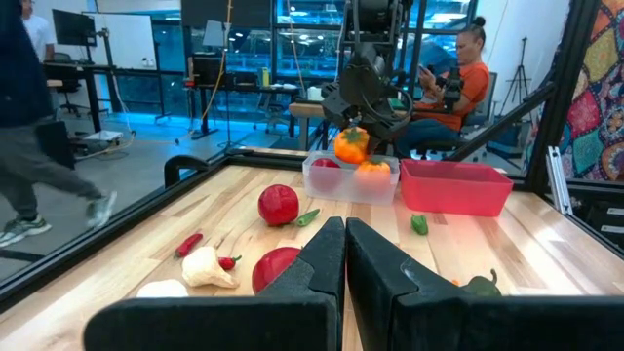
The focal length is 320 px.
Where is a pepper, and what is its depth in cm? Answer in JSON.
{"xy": [306, 218], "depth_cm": 52.0}
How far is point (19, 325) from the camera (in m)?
0.299
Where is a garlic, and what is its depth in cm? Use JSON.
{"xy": [202, 271], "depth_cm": 35.1}
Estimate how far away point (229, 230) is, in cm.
48.7
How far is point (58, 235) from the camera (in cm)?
203.6
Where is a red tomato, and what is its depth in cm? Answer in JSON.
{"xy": [276, 261], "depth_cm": 31.1}
